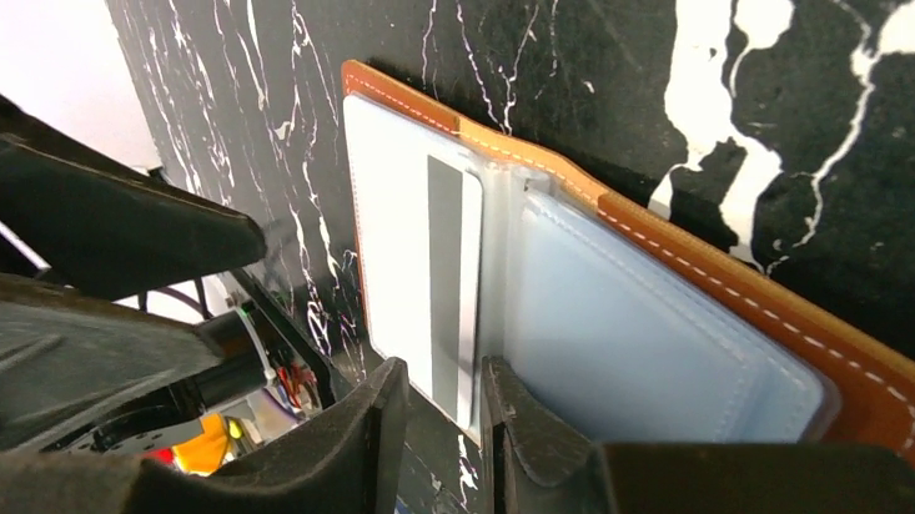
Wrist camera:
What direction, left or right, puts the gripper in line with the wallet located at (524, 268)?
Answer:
My answer: right.
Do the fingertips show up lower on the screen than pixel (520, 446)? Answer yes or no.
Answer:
No.
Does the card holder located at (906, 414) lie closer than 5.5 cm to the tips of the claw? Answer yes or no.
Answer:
no
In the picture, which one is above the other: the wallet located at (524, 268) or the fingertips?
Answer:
The wallet located at (524, 268) appears above the fingertips in the picture.
